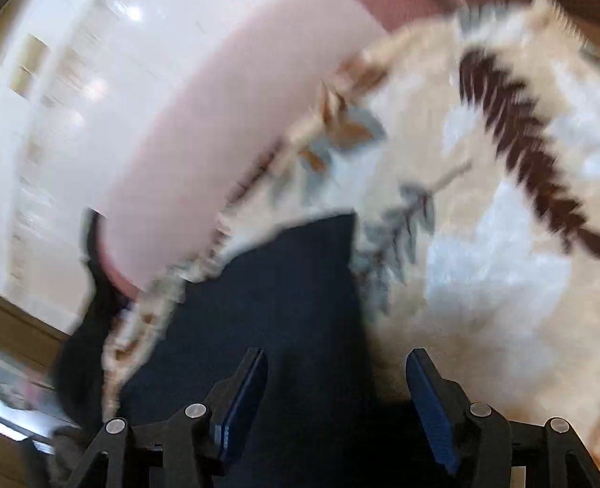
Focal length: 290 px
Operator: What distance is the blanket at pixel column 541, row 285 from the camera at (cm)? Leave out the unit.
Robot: 10.4
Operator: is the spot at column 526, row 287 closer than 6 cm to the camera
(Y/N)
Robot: N
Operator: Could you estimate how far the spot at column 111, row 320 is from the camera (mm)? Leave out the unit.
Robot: 517
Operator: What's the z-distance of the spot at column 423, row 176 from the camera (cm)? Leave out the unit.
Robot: 19.4
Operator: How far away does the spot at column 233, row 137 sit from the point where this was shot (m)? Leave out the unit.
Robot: 0.369
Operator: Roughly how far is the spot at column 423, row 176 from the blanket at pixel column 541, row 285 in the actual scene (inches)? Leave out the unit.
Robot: 4.6
